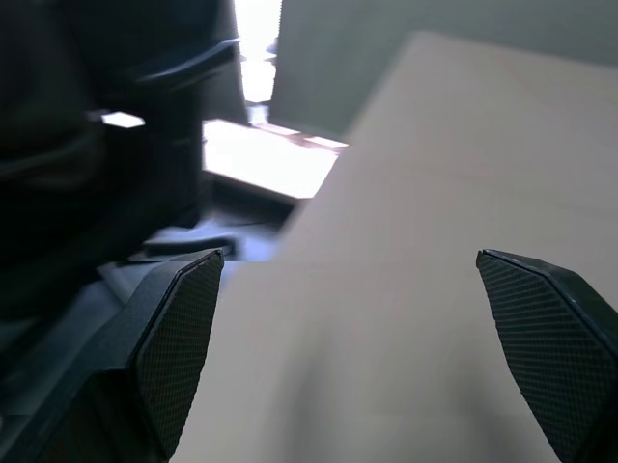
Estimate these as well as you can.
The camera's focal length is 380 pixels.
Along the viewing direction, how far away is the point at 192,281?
80 mm
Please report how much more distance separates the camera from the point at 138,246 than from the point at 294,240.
574 mm
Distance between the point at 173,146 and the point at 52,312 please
418 mm
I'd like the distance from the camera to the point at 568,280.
73 mm
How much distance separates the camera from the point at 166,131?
800 mm
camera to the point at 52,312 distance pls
756 mm
